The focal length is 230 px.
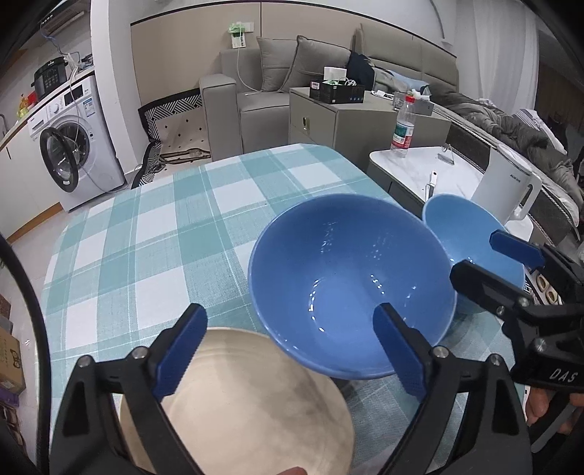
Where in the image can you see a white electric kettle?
(511, 190)

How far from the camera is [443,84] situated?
6.077 ft

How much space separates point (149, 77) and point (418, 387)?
2.09 metres

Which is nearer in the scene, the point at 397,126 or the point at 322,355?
the point at 322,355

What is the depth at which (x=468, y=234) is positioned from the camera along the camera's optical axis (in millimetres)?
249

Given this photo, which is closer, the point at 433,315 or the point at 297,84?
the point at 433,315

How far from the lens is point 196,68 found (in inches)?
49.52

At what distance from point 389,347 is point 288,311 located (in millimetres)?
108

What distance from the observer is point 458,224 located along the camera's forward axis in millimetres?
254

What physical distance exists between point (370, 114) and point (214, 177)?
0.59 meters

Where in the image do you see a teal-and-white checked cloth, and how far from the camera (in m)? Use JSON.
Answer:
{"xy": [153, 234], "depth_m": 0.310}

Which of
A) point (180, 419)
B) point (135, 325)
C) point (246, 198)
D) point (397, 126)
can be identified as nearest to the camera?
point (180, 419)

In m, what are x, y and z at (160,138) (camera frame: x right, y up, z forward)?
(-1.128, 0.902, 1.551)

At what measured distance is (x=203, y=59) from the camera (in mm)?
1219

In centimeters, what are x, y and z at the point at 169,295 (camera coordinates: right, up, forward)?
(-14.8, -6.5, 24.3)

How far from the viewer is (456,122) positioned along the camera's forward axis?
103.4 centimetres

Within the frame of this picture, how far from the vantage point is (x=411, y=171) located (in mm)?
625

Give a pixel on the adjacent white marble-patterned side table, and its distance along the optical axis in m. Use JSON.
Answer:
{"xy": [412, 161], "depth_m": 0.683}

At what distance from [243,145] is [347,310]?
48.39 inches

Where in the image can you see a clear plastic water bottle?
[403,124]

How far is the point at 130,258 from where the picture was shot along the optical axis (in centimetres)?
27.7

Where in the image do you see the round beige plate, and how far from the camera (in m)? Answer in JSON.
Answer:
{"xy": [256, 402], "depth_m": 0.162}
